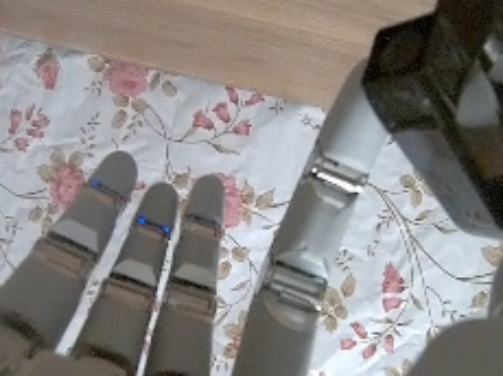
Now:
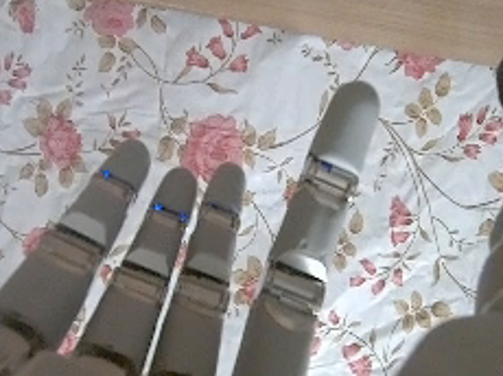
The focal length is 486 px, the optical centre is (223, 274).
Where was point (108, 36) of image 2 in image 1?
[122, 95]
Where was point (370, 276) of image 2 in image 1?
[361, 340]
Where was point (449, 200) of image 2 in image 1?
[442, 270]
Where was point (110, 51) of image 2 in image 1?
[123, 109]
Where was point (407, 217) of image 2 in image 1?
[400, 284]
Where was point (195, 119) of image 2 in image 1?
[197, 175]
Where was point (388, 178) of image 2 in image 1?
[381, 244]
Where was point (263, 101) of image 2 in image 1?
[263, 163]
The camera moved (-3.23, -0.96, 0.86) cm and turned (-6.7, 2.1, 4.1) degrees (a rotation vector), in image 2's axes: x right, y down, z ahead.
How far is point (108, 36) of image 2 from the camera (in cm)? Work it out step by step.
In image 1: (122, 95)
Lens distortion: small, but non-square pixels can throw off triangulation
Estimated depth ≈ 59.6 cm
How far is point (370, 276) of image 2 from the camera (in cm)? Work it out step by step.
In image 1: (361, 340)
Lens distortion: small
With the camera's turn undone = (361, 340) rotated by (6.7, -2.1, -4.1) degrees = (343, 273)
Parallax in x = 343 - 370 = -27 px
Pixels from centre = 343 - 223 = 120 px
Depth = (focal length * move right - pixels from centre * move ahead) / parallax = (486 * (-3.23) - 120 * 0.86) / (-27) = (-1569.78 - 103.2) / (-27) = -1672.98 / (-27) = 62.0 cm
